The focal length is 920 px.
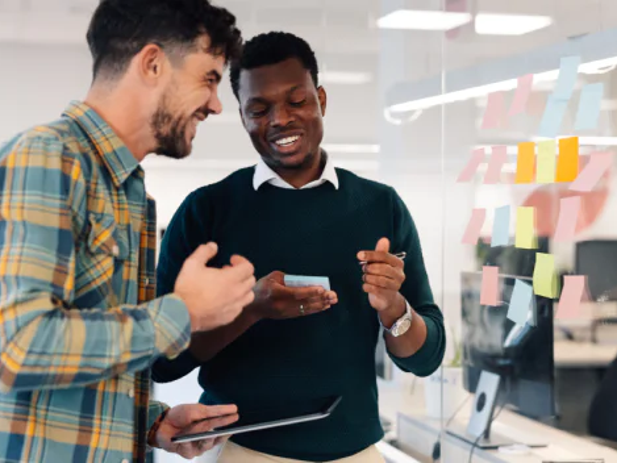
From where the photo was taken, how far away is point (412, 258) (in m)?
1.83

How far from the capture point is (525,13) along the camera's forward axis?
269 cm

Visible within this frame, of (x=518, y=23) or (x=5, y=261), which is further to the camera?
(x=518, y=23)

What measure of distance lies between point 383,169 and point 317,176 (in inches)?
95.4

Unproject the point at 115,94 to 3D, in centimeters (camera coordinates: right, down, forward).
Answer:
(-27, -19, 127)

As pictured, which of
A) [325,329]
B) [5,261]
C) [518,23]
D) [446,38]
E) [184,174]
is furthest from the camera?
[184,174]

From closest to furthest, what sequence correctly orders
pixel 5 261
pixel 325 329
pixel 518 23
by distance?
pixel 5 261 → pixel 325 329 → pixel 518 23

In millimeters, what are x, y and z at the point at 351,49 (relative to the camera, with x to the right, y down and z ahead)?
(244, -1024, 5173)

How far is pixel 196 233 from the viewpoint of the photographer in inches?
69.6

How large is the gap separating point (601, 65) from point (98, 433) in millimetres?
1565

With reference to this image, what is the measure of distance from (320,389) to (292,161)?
0.44m

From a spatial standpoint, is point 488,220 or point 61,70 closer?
point 488,220

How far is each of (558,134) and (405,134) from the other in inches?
59.2

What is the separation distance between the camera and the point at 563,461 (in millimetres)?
2491

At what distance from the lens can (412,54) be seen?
3.74 metres

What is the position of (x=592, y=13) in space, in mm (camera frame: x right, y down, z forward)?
(708, -542, 2287)

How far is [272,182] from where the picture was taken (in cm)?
182

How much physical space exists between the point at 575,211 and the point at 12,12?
505 cm

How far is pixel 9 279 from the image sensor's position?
3.50 ft

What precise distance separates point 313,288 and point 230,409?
0.25m

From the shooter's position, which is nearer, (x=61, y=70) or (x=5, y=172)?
(x=5, y=172)

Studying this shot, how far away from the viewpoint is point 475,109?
2.97 metres

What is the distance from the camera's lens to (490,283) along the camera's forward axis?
283 cm
